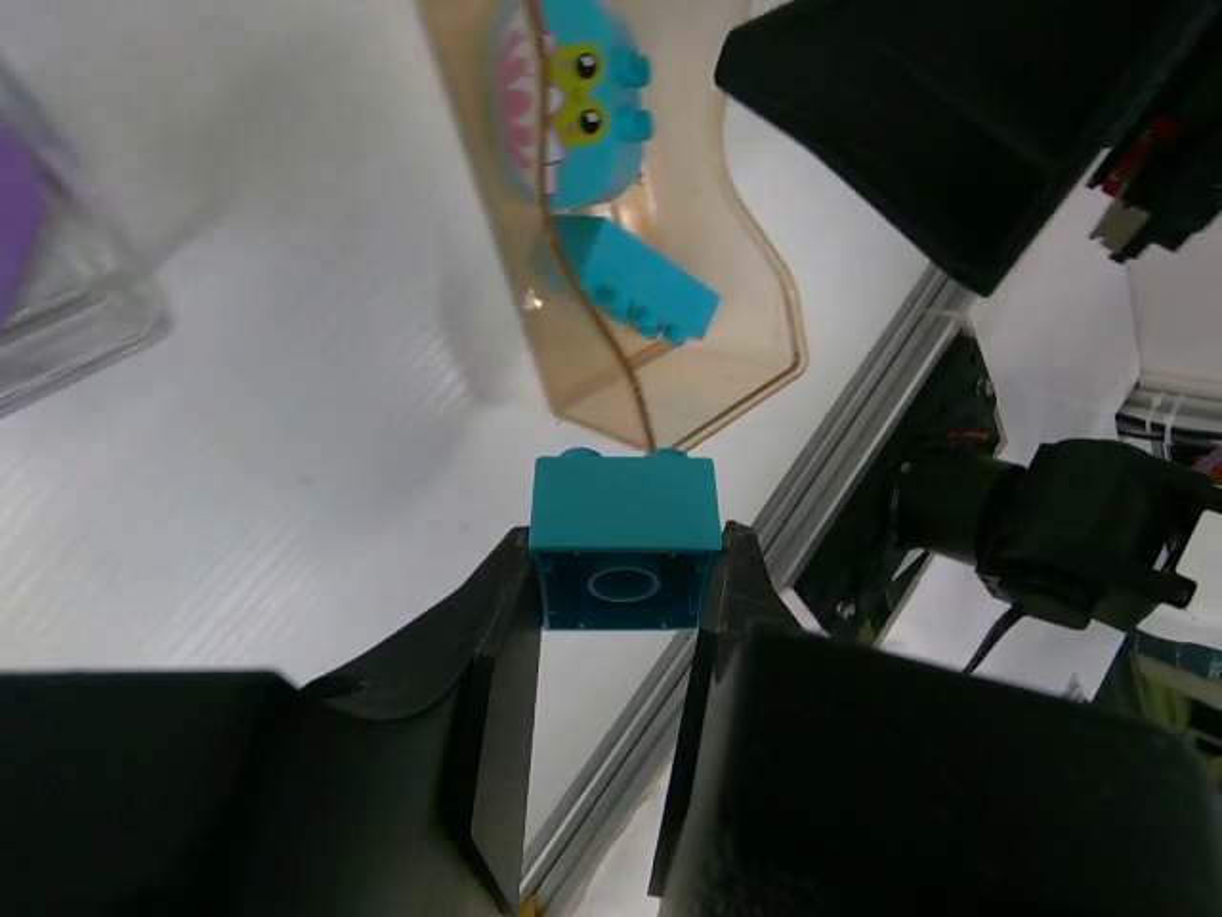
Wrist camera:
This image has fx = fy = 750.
If the camera may only move in a straight line, which of the plain oblong teal brick @ (x=631, y=283) or the small teal square plastic brick @ (x=627, y=545) is the shorter trip to bump?
Answer: the small teal square plastic brick
Comparing closeness to the camera, which of these claims is a mistake: the small teal square plastic brick @ (x=627, y=545) is nearer or the plain oblong teal brick @ (x=631, y=283) is nearer?
Answer: the plain oblong teal brick is nearer
Looking from the bottom of the picture upward, is the small teal square plastic brick @ (x=627, y=545) seen later than the plain oblong teal brick @ (x=631, y=283)?
Answer: no
